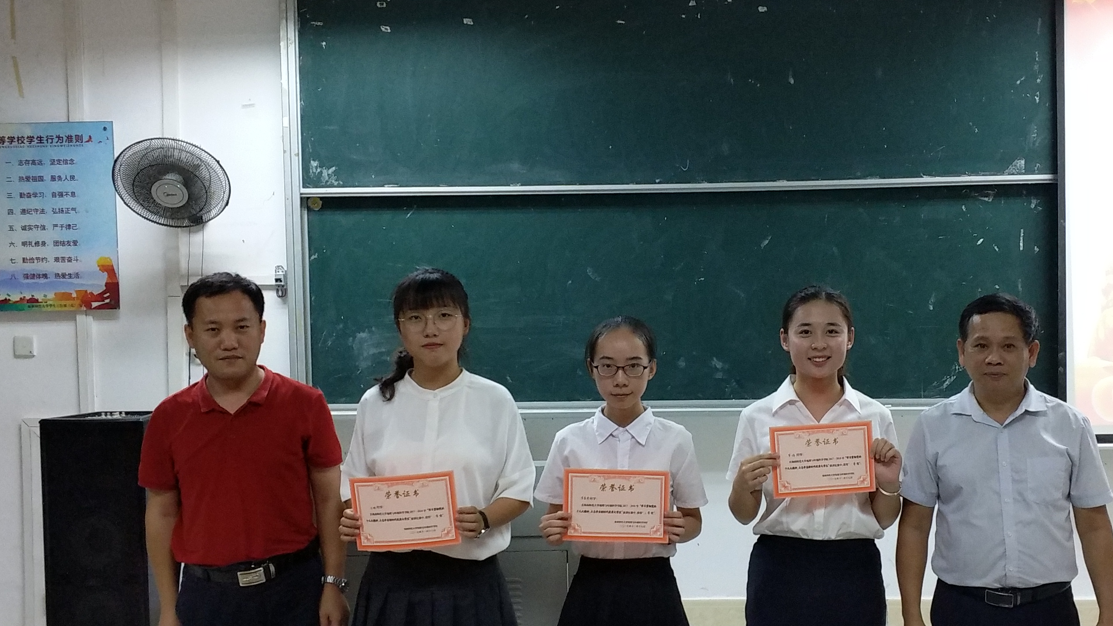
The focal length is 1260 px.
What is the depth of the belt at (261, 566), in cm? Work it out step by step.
Edge pixels: (184, 571), (319, 547)
Real span ≈ 35.9 cm
Span in the image = √((319 - 184)² + (571 - 547)²) = 137 px
Distance = focal length · real span / span in the image = 1260 · 35.9 / 137 = 330.2 cm
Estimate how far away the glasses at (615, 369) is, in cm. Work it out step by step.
Edge pixels: (591, 368), (651, 368)
Real span ≈ 15.2 cm
Span in the image = 651 - 591 = 60 px
Distance = focal length · real span / span in the image = 1260 · 15.2 / 60 = 319.2 cm
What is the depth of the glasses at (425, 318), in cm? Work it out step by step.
Edge pixels: (399, 322), (463, 319)
Real span ≈ 16.6 cm
Span in the image = √((463 - 399)² + (322 - 319)²) = 64 px
Distance = focal length · real span / span in the image = 1260 · 16.6 / 64 = 326.8 cm
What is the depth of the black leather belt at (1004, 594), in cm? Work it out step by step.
Edge pixels: (939, 586), (1070, 586)
Real span ≈ 33.2 cm
Span in the image = 1070 - 939 = 131 px
Distance = focal length · real span / span in the image = 1260 · 33.2 / 131 = 319.3 cm
